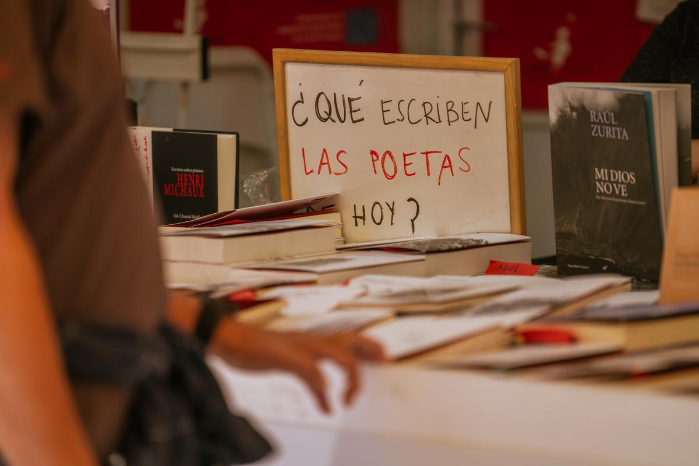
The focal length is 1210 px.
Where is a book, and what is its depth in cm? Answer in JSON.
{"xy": [609, 179], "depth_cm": 147.5}
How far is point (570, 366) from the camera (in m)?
1.085
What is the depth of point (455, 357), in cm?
111.2
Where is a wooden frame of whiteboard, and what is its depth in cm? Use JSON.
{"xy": [415, 63], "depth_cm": 165.3}
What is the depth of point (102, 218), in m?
1.021
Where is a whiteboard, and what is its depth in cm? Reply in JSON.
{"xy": [398, 147], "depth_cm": 164.4}
